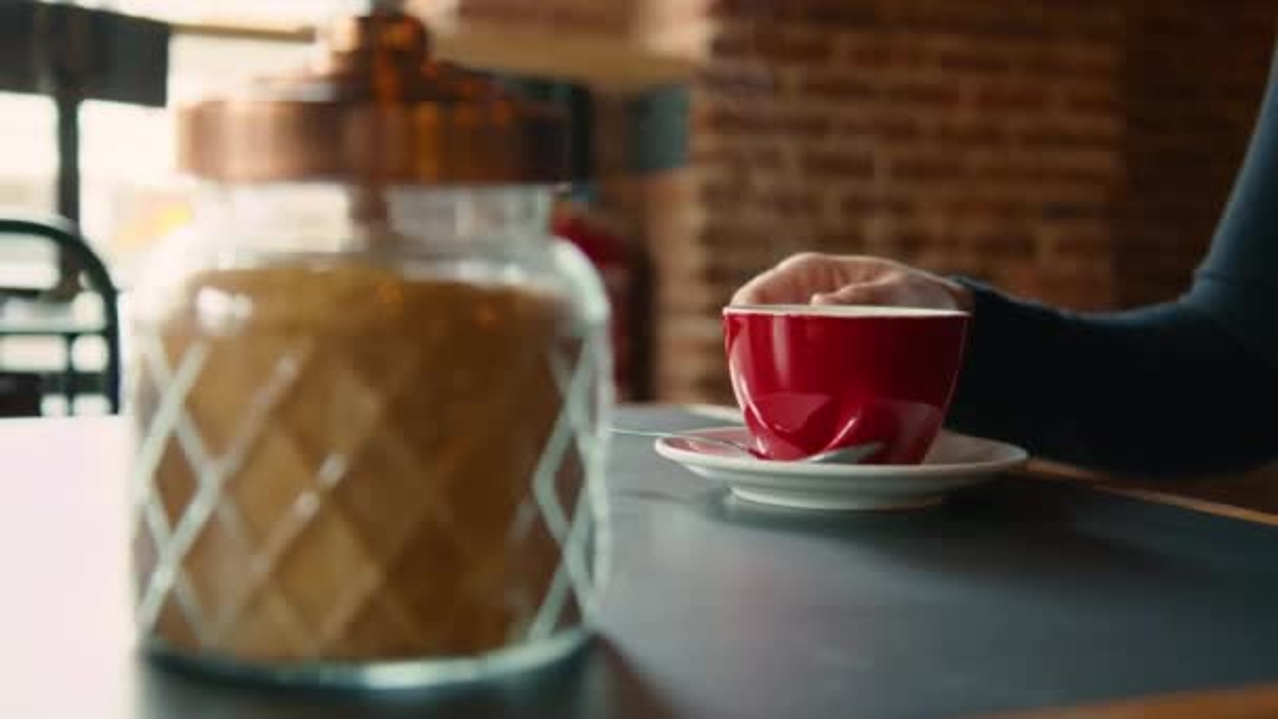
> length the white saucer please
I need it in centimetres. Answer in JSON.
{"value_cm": 14.6}
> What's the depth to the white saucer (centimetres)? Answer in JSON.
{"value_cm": 86.7}
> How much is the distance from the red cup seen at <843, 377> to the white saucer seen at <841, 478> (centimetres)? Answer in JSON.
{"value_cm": 5.0}
